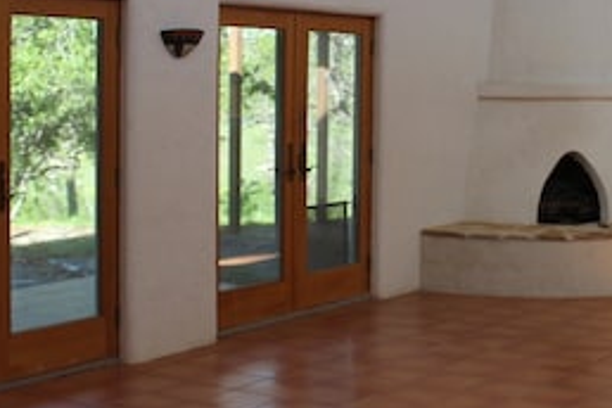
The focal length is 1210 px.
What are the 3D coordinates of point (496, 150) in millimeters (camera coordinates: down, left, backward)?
(-390, -1410, -8853)

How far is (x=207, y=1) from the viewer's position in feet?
22.0

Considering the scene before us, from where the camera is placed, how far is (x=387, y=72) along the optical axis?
8.08m

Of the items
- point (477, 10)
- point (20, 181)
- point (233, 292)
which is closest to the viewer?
point (20, 181)

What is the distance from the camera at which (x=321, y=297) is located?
7.91 meters

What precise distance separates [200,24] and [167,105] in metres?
0.50

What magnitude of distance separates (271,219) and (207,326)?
852mm

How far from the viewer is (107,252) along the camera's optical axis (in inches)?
255

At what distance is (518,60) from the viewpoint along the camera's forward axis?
8911 mm

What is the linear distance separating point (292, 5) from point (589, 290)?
289 cm

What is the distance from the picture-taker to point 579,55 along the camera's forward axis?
29.3 ft

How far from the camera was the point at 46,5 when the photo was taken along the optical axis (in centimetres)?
598

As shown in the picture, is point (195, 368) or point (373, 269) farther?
point (373, 269)

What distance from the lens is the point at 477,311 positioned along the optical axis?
25.9 ft

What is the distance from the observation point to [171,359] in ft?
21.9

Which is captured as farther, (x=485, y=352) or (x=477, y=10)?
(x=477, y=10)

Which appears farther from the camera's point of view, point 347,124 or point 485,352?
point 347,124

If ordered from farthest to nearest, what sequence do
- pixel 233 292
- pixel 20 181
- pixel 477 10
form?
pixel 477 10 → pixel 233 292 → pixel 20 181

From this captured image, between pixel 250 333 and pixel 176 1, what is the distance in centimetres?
203

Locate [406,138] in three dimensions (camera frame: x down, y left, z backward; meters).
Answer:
(-0.45, -0.69, -8.30)

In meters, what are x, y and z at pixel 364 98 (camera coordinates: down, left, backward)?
(-0.70, -0.39, -8.06)

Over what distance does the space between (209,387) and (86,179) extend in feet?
4.06

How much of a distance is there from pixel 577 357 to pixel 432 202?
2282 millimetres
